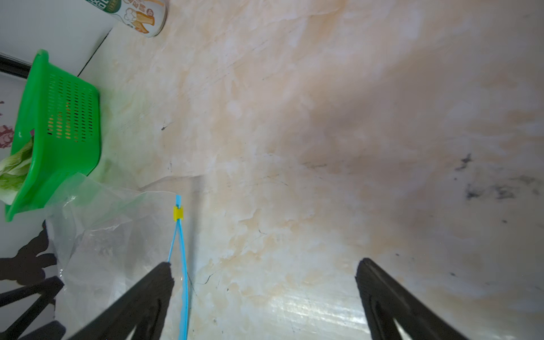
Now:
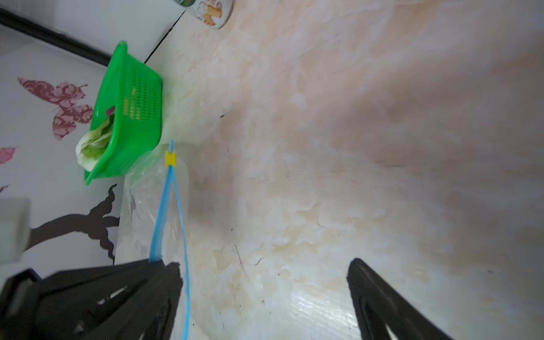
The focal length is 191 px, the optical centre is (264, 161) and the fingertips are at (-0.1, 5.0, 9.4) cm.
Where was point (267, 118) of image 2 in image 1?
[206, 127]
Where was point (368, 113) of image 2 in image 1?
[294, 117]
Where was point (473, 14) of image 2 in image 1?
[367, 23]
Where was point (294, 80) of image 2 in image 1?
[229, 88]
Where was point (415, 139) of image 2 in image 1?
[333, 139]
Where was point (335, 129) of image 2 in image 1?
[268, 135]
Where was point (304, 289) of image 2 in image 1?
[252, 300]
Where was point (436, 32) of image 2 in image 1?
[341, 40]
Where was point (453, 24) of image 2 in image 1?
[354, 32]
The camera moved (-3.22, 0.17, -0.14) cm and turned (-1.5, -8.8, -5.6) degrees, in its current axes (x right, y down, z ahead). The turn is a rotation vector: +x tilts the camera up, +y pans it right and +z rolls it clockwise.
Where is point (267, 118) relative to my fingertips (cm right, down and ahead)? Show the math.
Match in image 1: (206, 127)
Lens distortion: small
Corrected for the turn = (206, 127) rotated by (1.5, 8.8, 5.6) degrees = (240, 119)
Shift in x = 240 - 267 = -27 px
Pixels from centre = 240 - 264 = -24 px
Depth = (focal length * move right - pixels from centre * move ahead) / shift = (191 * (-3.22) - (-24) * (-0.14)) / (-27) = (-615.02 - 3.36) / (-27) = -618.38 / (-27) = 22.9 cm
Right of the camera ≈ 0.4 cm
Down from the camera ≈ -4.9 cm
From the fingertips = (right, down, depth) - fingertips = (0.4, -4.9, 22.9) - (-0.1, 5.0, 9.4) = (0.5, -9.9, 13.5) cm
Would closing now pinch that exact spot? no
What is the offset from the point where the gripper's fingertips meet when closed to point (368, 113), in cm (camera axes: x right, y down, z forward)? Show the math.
Match in image 1: (294, 117)
Lens distortion: small
Corrected for the turn = (294, 117) rotated by (1.5, 8.8, 5.6) degrees = (330, 115)
Shift in x = 330 - 368 = -38 px
Pixels from centre = 330 - 264 = 66 px
Depth = (focal length * move right - pixels from centre * move ahead) / shift = (191 * (-3.22) - 66 * (-0.14)) / (-38) = (-615.02 - (-9.24)) / (-38) = -605.78 / (-38) = 15.9 cm
Right of the camera ≈ 8.7 cm
Down from the camera ≈ -3.8 cm
From the fingertips = (right, down, depth) - fingertips = (8.7, -3.8, 15.9) - (-0.1, 5.0, 9.4) = (8.8, -8.8, 6.5) cm
Would closing now pinch that exact spot? no
